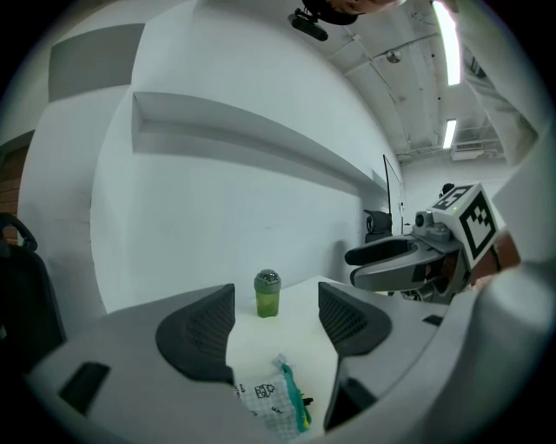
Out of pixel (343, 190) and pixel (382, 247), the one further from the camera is pixel (343, 190).
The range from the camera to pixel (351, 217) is 110.2cm.
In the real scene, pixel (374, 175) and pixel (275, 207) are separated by 121.6cm, point to point.
